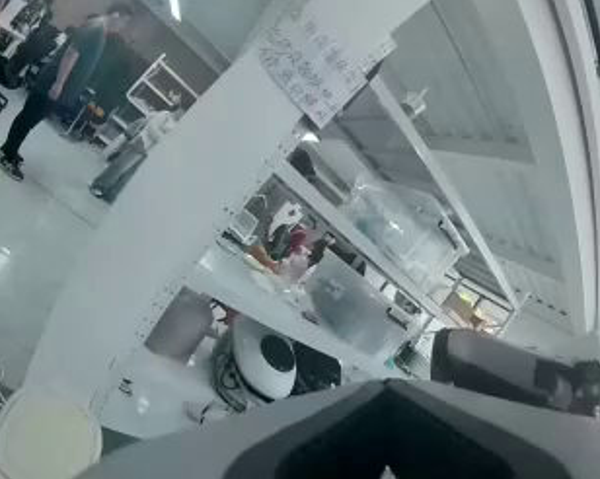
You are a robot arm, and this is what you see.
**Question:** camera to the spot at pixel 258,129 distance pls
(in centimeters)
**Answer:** About 73.1 centimeters.

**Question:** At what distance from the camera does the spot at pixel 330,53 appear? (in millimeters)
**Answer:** About 707 millimeters.

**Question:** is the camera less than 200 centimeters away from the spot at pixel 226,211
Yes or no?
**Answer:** Yes.

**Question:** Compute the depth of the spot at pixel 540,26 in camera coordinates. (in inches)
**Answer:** About 33.1 inches.

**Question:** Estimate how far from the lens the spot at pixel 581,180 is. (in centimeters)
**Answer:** About 132.2 centimeters.

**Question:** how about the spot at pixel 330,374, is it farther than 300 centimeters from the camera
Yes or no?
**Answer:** No.

